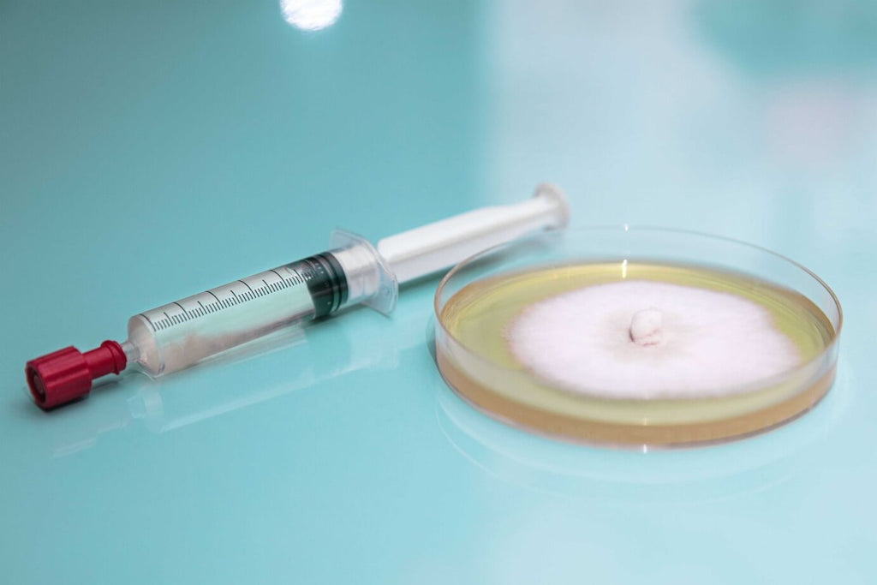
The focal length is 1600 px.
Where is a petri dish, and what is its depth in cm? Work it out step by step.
Position in the image: (595, 353)
Endpoints: (438, 328), (838, 342)
Apparent size = √((838 − 438)² + (342 − 328)²) = 400 px
Real size ≈ 8.9 cm
Distance = focal length × real size ÷ apparent size = 1600 × 8.9 ÷ 400 = 35.6 cm
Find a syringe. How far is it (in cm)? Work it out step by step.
Position in the image: (288, 295)
Endpoints: (29, 382), (563, 203)
Apparent size = √((563 − 29)² + (382 − 203)²) = 563 px
Real size ≈ 13.3 cm
Distance = focal length × real size ÷ apparent size = 1600 × 13.3 ÷ 563 = 37.8 cm
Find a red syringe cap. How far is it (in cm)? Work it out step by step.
Position in the image: (71, 373)
Endpoints: (30, 388), (123, 353)
Apparent size = √((123 − 30)² + (388 − 353)²) = 99 px
Real size ≈ 2.2 cm
Distance = focal length × real size ÷ apparent size = 1600 × 2.2 ÷ 99 = 35.6 cm
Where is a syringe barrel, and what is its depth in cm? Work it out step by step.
Position in the image: (234, 313)
Endpoints: (125, 352), (344, 277)
Apparent size = √((344 − 125)² + (352 − 277)²) = 231 px
Real size ≈ 5.3 cm
Distance = focal length × real size ÷ apparent size = 1600 × 5.3 ÷ 231 = 36.7 cm
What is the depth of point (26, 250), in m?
0.42
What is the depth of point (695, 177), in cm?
46.4
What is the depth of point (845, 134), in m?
0.50
